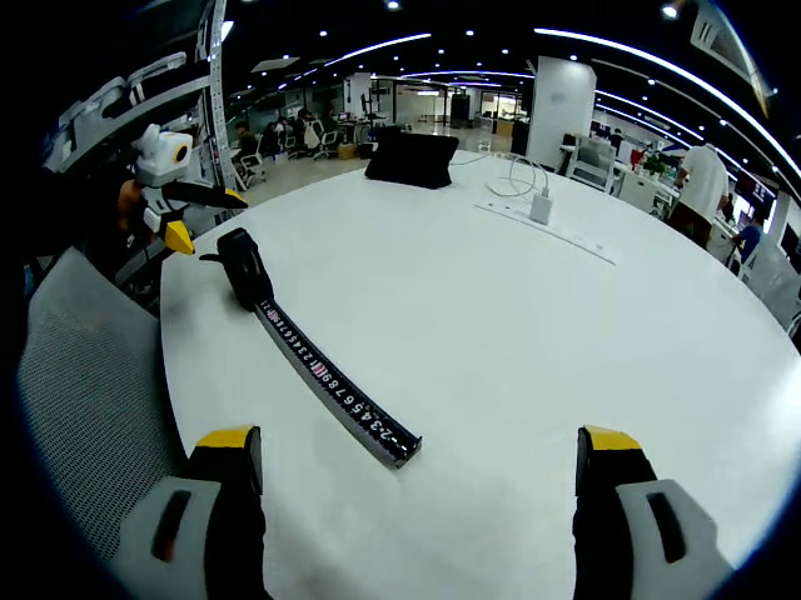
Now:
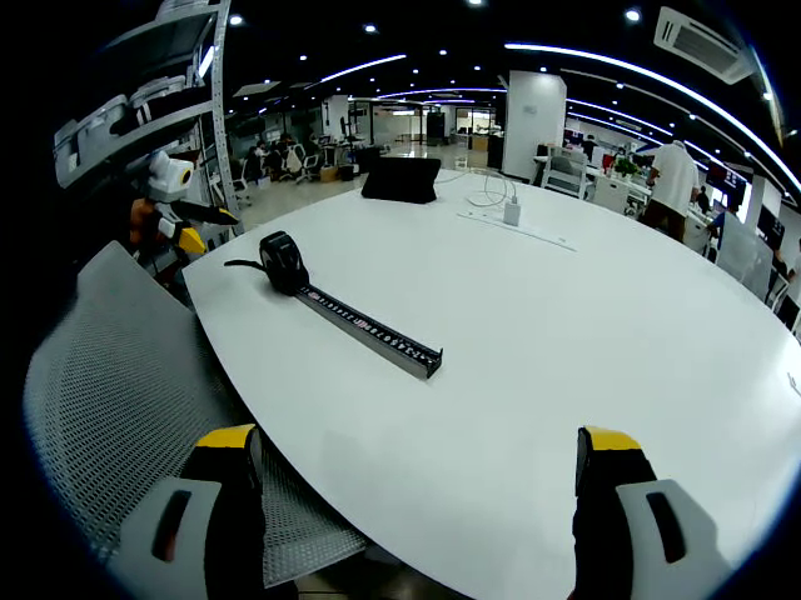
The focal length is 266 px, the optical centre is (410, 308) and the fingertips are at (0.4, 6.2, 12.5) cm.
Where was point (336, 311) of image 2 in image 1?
[292, 345]
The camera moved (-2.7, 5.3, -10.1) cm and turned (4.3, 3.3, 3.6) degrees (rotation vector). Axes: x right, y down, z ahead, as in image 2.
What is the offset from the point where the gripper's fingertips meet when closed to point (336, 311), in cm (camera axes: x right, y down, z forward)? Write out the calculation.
Match in image 1: (292, 345)
Lens distortion: small
With the camera's turn undone = (292, 345) rotated by (-4.3, -3.3, -3.6) degrees = (275, 375)
Parallax in y = 375 - 311 = 64 px
Pixels from centre = 375 - 308 = 67 px
Depth = (focal length × move down - pixels from centre × move ahead) / parallax = (266 × 5.3 - 67 × (-10.1)) / 64 = (1409.8 - (-676.7)) / 64 = 2086.5 / 64 = 32.6 cm
Right of the camera ≈ -9.4 cm
Down from the camera ≈ 0.5 cm
From the fingertips = (right, down, depth) - fingertips = (-9.4, 0.5, 32.6) - (0.4, 6.2, 12.5) = (-9.8, -5.7, 20.1) cm
Between the fingers? no
